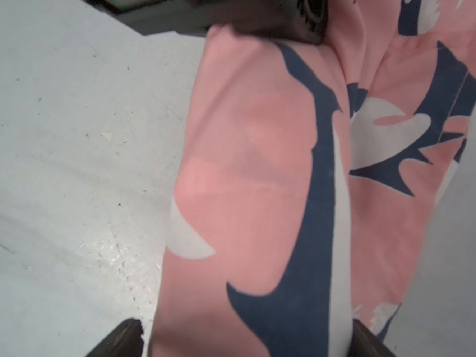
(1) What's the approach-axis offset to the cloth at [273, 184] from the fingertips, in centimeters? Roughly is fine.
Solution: 1
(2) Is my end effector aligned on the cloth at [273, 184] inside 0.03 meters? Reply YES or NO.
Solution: NO
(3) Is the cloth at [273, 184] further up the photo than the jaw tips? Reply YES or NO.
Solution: YES
